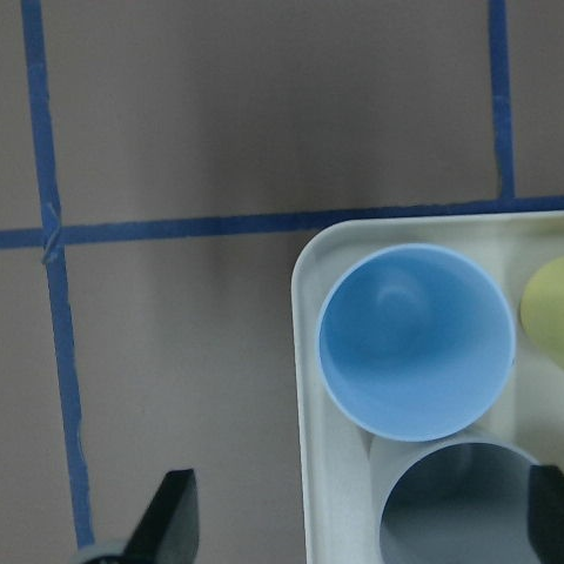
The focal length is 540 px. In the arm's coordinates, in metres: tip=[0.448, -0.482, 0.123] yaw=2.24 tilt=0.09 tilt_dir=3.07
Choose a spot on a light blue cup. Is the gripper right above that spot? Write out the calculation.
Light blue cup: pixel (416, 331)
Spot straight below the gripper: (327, 382)
Gap right in the image ≈ 0.047 m
Gap up in the image ≈ 0.026 m
Image right, in the arm's axes = (cos(yaw), sin(yaw)) = (cos(2.24), sin(2.24)) = (-0.620, 0.784)
Image up, in the arm's axes = (-sin(yaw), cos(yaw)) = (-0.784, -0.620)
Move = gap right × image right + gap up × image up = 0.047 × (-0.620, 0.784) + 0.026 × (-0.784, -0.620) = (-0.050, 0.021) m
Goal = tip + move = (0.448, -0.482) + (-0.050, 0.021) = (0.398, -0.461) m
Length of the move = √((-0.050)² + 0.021²) = 0.054 m
Lined up (within 0.02 m)? 0.054 ≥ 0.02, so no
